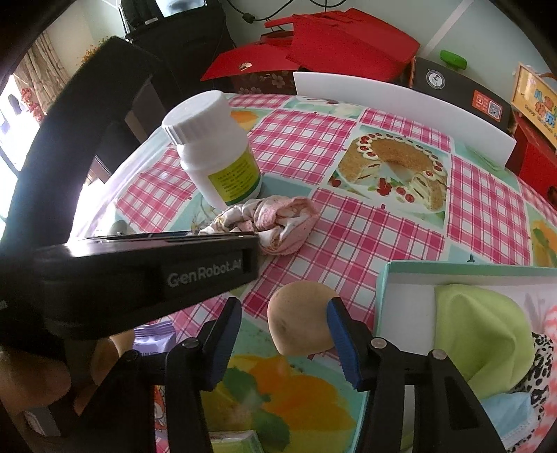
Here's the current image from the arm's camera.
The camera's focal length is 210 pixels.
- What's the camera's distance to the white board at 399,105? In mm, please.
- Its depth is about 244 millimetres.
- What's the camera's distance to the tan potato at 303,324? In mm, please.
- Its depth is about 119 millimetres.
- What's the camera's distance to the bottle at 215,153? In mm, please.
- Its depth is about 137 millimetres.
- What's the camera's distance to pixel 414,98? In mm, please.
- Its depth is about 220 millimetres.
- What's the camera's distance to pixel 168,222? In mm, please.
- Its depth is about 208 millimetres.
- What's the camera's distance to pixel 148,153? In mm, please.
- Its depth is about 293 millimetres.
